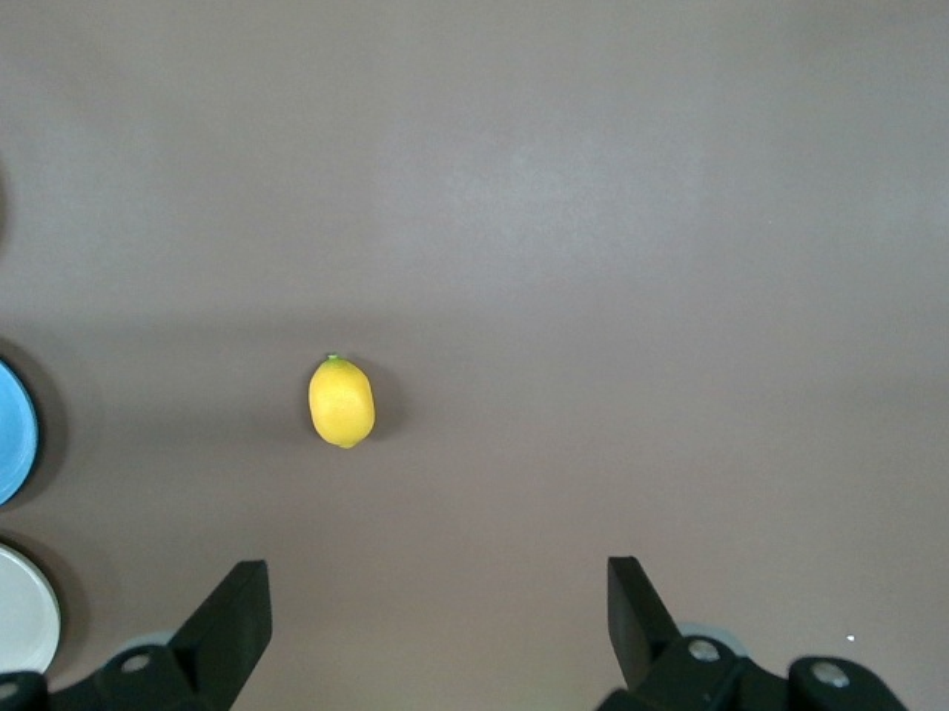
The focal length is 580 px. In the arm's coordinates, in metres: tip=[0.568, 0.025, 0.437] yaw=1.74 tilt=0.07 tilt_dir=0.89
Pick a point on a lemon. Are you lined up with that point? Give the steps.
Lemon: pixel (341, 393)
Going straight down, the gripper lands at: (443, 344)
Gap right in the picture ≈ -0.096 m
Gap up in the picture ≈ -0.036 m
Picture right, in the arm's axes = (cos(yaw), sin(yaw)) = (cos(1.74), sin(1.74)) = (-0.168, 0.986)
Picture up, in the arm's axes = (-sin(yaw), cos(yaw)) = (-0.986, -0.168)
Move = gap right × picture right + gap up × picture up = -0.096 × (-0.168, 0.986) + (-0.036) × (-0.986, -0.168) = (0.052, -0.089) m
Goal = tip + move = (0.568, 0.025) + (0.052, -0.089) = (0.620, -0.064) m
Length of the move = √(0.052² + (-0.089)²) = 0.103 m
Lined up (within 0.02 m)? 0.103 ≥ 0.02, so no
